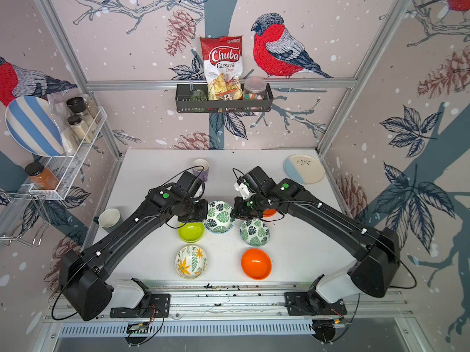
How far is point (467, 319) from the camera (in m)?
0.576
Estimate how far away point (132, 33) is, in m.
0.820
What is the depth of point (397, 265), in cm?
46.0
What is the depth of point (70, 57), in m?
0.835
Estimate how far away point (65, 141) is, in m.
0.698
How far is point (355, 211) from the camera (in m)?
1.002
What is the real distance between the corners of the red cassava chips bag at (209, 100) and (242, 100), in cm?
14.2
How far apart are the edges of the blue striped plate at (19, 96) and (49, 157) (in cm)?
20.2
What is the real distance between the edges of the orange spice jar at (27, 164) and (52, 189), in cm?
9.6
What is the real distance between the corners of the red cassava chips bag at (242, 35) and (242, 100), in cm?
24.3
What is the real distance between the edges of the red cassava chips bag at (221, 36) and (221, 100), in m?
0.231
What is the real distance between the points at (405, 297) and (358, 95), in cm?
81.8
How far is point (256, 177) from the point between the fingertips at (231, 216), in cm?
22.8
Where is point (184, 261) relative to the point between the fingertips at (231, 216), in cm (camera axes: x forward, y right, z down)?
6.3, -17.6, 19.1
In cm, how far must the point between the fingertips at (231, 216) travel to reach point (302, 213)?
29.9
